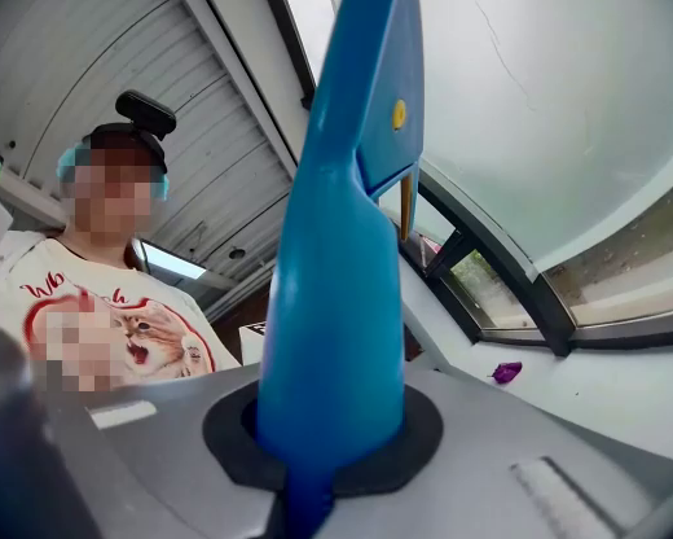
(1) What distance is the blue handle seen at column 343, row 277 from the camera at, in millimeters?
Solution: 57 mm
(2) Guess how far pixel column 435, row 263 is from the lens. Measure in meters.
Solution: 1.249 m
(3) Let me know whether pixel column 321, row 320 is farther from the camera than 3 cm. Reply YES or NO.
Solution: YES
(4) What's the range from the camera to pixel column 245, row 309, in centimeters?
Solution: 303.7 cm
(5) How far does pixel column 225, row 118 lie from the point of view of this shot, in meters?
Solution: 1.208 m
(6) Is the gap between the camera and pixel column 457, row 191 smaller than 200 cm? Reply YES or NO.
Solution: YES
